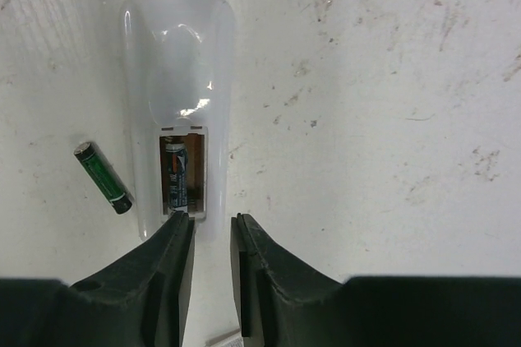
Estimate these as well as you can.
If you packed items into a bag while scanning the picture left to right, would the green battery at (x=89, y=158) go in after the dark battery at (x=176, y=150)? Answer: no
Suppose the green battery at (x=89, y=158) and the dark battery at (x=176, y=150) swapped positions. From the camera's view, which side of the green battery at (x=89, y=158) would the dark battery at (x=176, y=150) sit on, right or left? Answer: left
